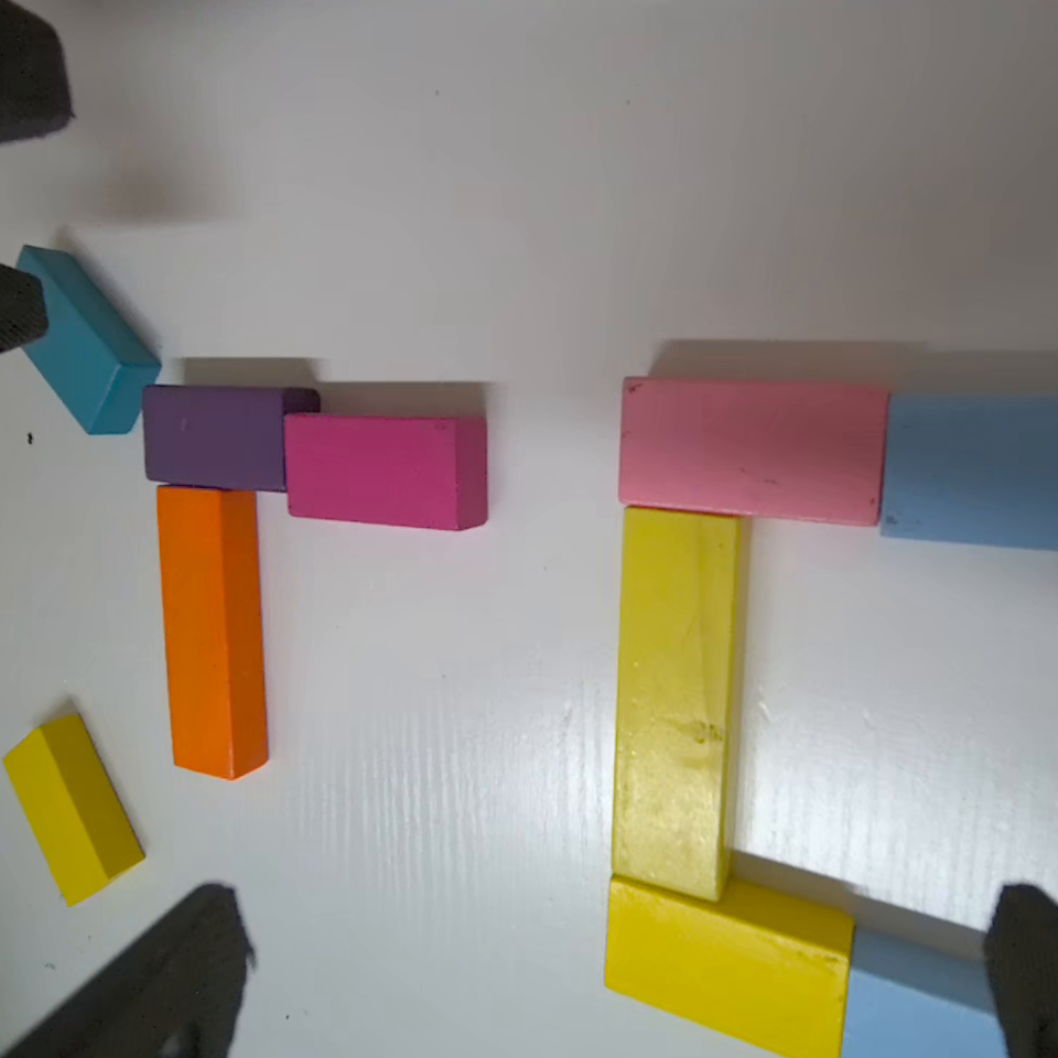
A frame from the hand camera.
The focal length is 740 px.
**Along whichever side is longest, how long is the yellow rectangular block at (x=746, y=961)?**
58mm

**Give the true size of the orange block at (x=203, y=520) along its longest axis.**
86mm

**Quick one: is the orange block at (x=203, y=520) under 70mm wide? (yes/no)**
Yes

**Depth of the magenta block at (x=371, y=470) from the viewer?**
200mm

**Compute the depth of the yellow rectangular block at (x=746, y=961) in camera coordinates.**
178mm

